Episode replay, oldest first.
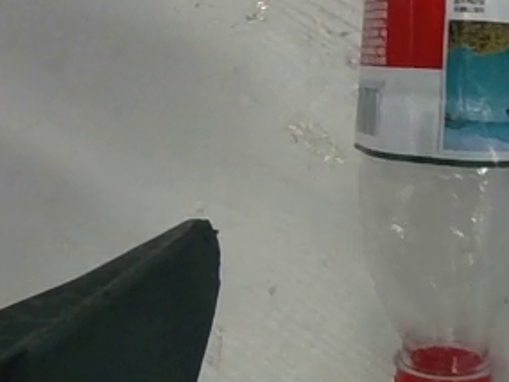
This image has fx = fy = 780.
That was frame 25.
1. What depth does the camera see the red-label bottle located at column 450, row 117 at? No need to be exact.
~20 cm
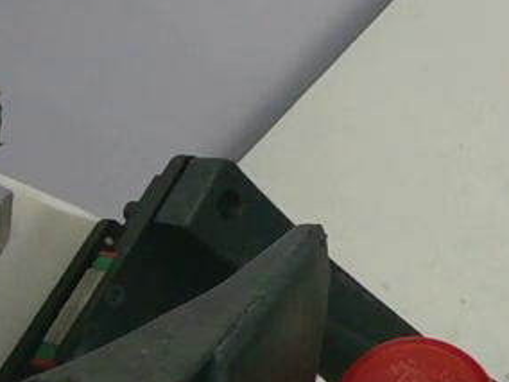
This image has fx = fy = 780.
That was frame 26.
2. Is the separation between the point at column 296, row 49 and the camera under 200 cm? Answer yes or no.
yes
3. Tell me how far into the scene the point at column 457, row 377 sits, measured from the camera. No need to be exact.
~14 cm
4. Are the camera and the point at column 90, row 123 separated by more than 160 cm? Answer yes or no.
no
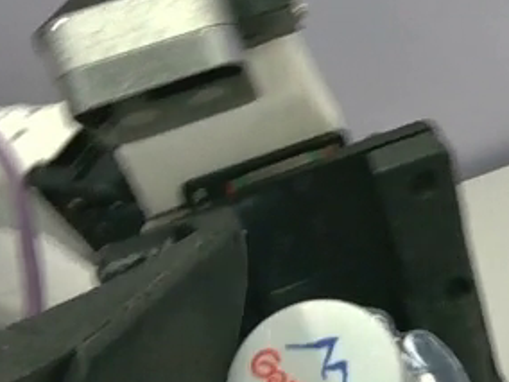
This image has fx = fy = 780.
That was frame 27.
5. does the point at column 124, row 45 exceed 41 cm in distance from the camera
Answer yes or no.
no
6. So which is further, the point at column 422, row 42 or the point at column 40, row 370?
the point at column 422, row 42
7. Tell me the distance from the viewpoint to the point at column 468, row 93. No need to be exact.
~77 cm
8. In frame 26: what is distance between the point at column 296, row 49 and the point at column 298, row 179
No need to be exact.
~14 cm
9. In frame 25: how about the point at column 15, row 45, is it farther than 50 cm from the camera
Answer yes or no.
no
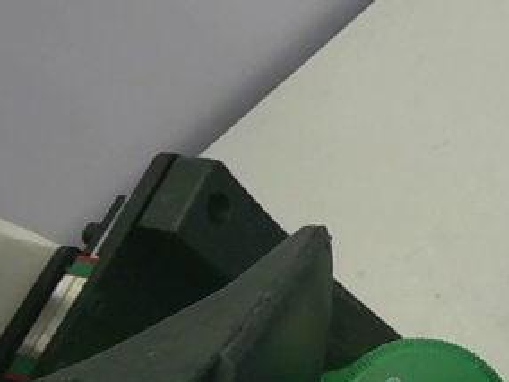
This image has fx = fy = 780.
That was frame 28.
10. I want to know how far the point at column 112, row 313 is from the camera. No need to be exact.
~19 cm
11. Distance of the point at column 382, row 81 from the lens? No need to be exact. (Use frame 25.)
~22 cm
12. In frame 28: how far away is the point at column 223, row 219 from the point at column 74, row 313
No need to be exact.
~4 cm
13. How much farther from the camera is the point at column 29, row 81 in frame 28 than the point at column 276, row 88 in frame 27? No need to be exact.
45 cm
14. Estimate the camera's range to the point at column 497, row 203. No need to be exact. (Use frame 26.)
~66 cm
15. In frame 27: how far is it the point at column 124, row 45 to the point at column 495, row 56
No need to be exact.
~61 cm
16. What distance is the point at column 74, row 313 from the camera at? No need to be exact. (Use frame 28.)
~18 cm
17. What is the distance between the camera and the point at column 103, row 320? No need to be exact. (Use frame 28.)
~19 cm
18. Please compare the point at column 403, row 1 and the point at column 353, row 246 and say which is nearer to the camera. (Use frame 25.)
the point at column 403, row 1
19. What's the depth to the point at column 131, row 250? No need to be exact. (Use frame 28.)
~19 cm
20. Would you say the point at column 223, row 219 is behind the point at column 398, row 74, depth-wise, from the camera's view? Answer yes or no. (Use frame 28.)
no
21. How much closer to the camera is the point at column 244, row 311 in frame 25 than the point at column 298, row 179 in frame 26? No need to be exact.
50 cm
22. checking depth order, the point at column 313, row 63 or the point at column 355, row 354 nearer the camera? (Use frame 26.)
the point at column 355, row 354
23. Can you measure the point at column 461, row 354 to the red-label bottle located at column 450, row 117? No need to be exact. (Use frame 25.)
~9 cm
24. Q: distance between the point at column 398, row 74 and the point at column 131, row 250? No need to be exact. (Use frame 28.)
~63 cm
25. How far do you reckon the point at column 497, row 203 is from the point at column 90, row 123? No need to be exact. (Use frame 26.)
~36 cm
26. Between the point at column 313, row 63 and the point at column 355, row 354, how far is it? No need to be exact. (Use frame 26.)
~66 cm
